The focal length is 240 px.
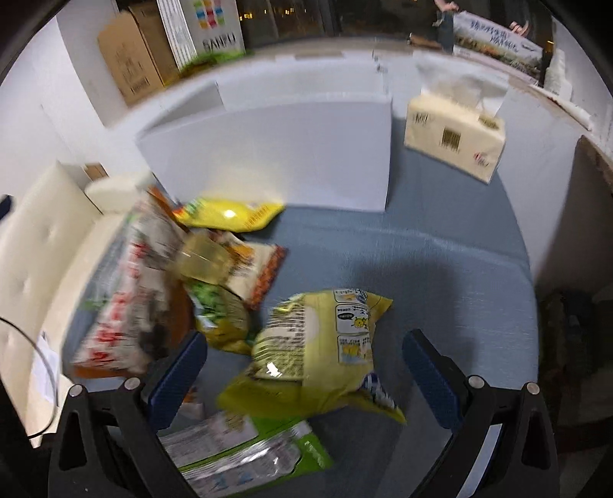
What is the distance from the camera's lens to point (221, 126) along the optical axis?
6.95 inches

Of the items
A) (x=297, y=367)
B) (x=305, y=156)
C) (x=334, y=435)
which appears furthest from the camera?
(x=305, y=156)

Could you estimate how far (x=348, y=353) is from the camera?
10.7 centimetres

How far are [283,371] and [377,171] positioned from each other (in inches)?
6.70

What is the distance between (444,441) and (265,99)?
48.4 centimetres

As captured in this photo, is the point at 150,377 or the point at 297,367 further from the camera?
the point at 297,367

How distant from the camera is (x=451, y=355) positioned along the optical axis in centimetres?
14.3

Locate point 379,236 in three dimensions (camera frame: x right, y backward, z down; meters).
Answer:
(0.072, -0.210, -0.026)

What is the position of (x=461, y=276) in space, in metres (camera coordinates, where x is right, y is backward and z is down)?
(0.141, -0.174, 0.010)

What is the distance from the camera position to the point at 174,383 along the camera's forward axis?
0.071m

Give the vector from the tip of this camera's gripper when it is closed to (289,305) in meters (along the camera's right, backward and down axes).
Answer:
(-0.008, -0.003, -0.014)

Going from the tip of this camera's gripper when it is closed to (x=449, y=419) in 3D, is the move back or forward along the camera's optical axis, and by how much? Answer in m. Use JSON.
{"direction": "back", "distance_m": 0.073}

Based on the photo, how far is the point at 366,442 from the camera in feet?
0.407

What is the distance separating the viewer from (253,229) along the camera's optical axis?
22.3cm

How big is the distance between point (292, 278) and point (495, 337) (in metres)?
0.187

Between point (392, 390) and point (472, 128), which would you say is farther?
point (472, 128)

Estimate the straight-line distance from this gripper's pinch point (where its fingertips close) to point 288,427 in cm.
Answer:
7.2

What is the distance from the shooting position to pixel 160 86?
510mm

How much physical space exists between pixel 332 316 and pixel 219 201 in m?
0.197

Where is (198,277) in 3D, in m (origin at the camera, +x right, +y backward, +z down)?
(-0.082, -0.175, 0.010)

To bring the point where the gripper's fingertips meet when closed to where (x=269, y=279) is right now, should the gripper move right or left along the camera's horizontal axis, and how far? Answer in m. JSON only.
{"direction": "left", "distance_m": 0.029}

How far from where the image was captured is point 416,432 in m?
0.120

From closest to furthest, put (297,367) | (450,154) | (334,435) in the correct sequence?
(297,367)
(334,435)
(450,154)

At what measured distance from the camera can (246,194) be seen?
25.3 cm

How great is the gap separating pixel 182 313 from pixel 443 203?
0.919ft

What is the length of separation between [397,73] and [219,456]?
533mm

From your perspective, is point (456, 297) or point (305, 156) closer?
point (456, 297)
